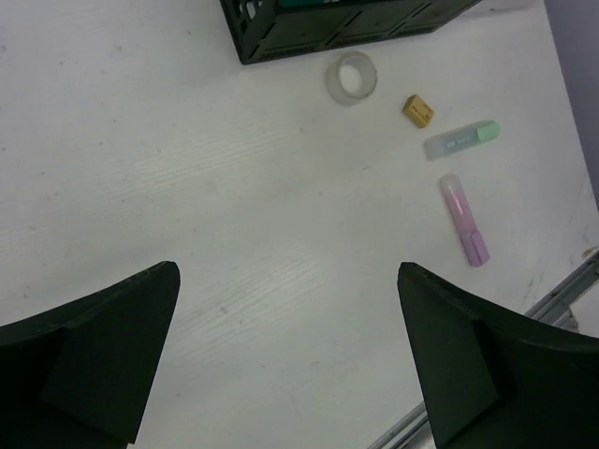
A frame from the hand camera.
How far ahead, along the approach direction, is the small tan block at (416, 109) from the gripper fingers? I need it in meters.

0.275 m.

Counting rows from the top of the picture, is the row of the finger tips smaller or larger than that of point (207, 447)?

Smaller.

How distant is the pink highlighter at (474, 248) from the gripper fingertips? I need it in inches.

14.1 in.

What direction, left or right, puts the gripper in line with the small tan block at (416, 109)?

Right.

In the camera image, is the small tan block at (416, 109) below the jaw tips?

No.

